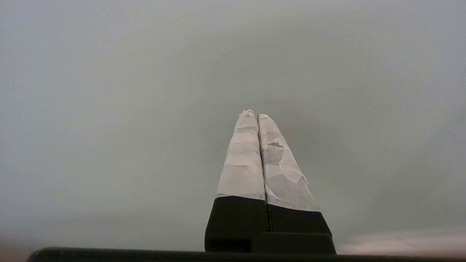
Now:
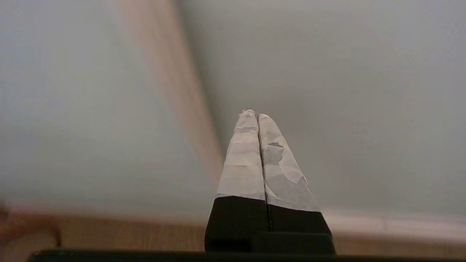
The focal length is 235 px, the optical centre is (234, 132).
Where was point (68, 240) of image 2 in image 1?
out of view
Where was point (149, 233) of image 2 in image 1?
out of view
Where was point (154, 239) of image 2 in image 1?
out of view
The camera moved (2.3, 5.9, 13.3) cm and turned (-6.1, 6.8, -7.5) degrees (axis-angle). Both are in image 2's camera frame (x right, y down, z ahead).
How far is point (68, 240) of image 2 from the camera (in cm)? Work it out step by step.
Same point in image 1: out of view, so can't triangulate
Estimated depth ~ 83.5 cm
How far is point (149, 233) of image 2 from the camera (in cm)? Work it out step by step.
Same point in image 1: out of view, so can't triangulate
Estimated depth ~ 83.3 cm
